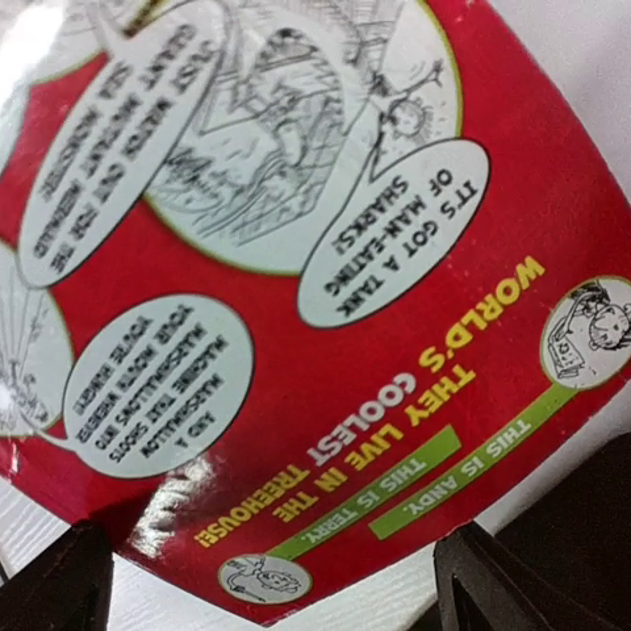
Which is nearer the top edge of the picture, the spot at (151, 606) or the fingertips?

The fingertips are closer to the top edge than the spot at (151, 606).

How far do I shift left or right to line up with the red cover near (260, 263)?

That's 0.5 centimetres left.

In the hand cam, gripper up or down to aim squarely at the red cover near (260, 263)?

Head up to aim at the red cover near (260, 263).

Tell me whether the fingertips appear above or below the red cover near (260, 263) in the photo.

The fingertips appear below the red cover near (260, 263) in the photo.

